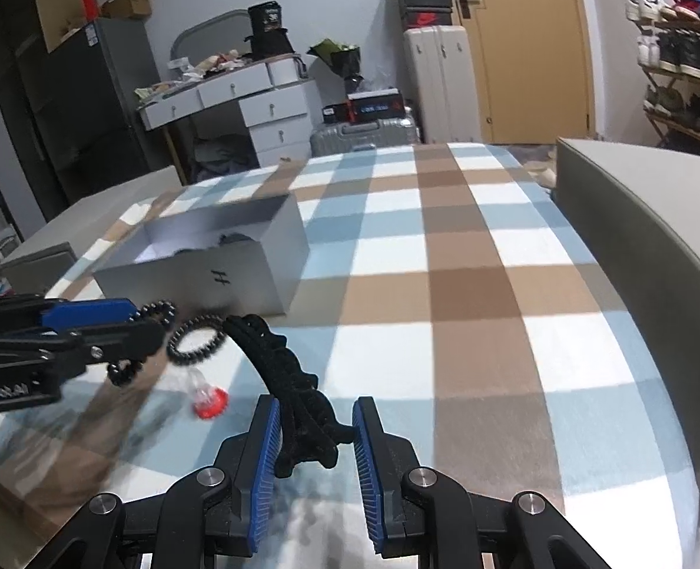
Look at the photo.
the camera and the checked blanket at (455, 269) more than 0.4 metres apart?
No
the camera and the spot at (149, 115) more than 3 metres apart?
No
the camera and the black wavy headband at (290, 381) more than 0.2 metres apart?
No
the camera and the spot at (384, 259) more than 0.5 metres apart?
No
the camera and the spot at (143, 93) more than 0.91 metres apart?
Yes
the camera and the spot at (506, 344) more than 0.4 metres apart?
No
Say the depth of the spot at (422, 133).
Close to 1.637 metres.
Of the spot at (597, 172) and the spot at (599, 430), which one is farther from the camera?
Looks like the spot at (597, 172).
